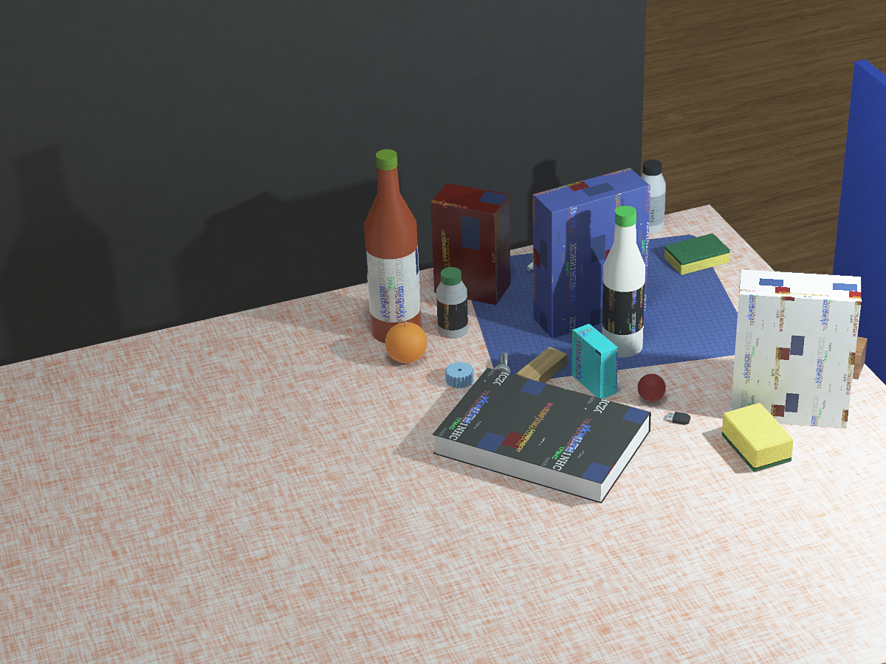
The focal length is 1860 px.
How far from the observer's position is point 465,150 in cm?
317.4

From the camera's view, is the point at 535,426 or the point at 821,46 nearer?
the point at 535,426

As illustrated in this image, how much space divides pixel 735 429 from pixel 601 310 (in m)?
0.35

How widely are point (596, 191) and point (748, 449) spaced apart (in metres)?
0.45

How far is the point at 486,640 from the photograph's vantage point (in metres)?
2.24

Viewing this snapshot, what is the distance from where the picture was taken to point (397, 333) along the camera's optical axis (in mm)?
2689

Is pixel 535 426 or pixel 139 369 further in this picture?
pixel 139 369

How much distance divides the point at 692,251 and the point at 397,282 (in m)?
0.50

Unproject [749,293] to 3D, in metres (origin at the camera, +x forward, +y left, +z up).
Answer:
(2.461, -0.405, 0.051)

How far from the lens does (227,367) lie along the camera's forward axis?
2725 mm

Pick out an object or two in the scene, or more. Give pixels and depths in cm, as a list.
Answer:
- box (594, 361): 260.6 cm
- plug (678, 417): 257.8 cm

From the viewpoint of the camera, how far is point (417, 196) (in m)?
3.19

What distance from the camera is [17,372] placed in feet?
8.96

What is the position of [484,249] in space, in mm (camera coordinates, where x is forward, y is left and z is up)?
(2784, -62, 123)

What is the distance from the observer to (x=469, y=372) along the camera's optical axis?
2663 mm

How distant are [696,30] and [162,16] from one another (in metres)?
2.89

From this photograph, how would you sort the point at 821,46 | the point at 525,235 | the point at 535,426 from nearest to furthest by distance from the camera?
the point at 535,426 → the point at 525,235 → the point at 821,46

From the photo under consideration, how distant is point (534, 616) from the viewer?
2273mm
